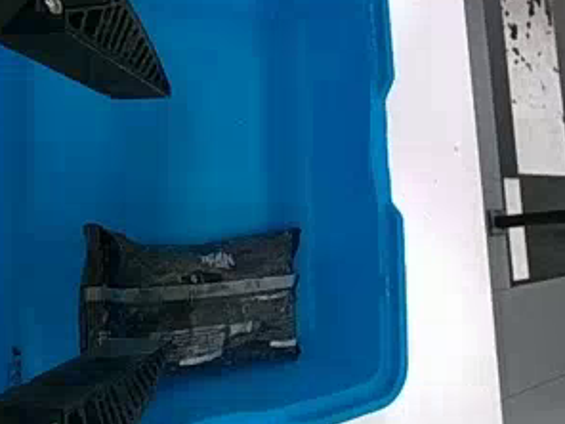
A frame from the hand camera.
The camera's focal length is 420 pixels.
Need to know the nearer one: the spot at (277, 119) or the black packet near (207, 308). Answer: The black packet near (207, 308).
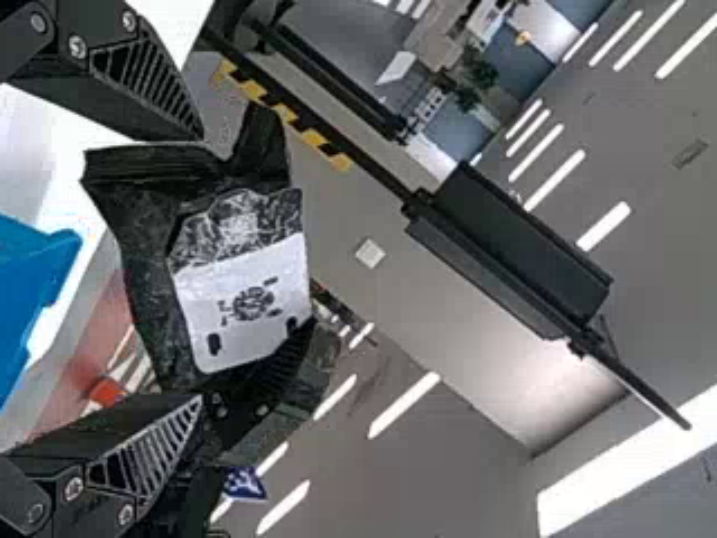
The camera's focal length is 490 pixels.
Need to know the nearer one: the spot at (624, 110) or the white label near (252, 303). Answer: The white label near (252, 303).
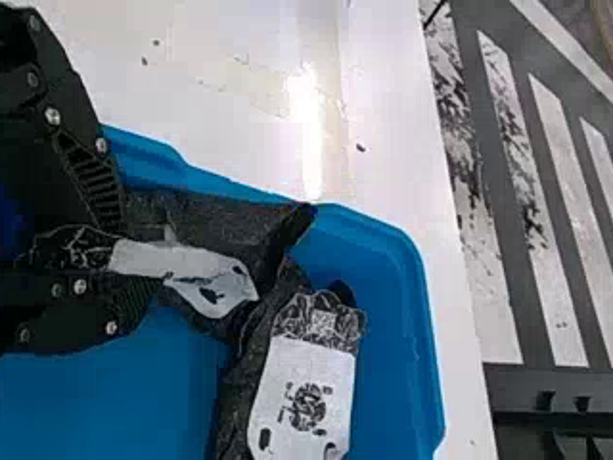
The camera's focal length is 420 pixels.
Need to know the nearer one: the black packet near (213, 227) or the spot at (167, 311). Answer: The black packet near (213, 227).
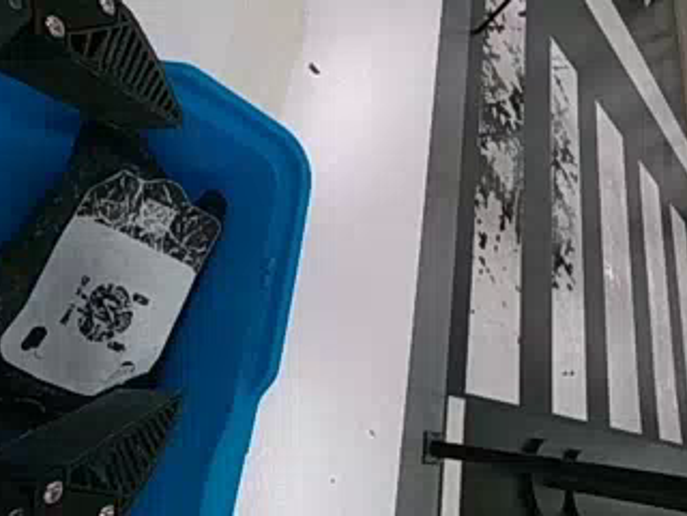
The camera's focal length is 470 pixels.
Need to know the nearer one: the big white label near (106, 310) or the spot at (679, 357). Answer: The big white label near (106, 310).
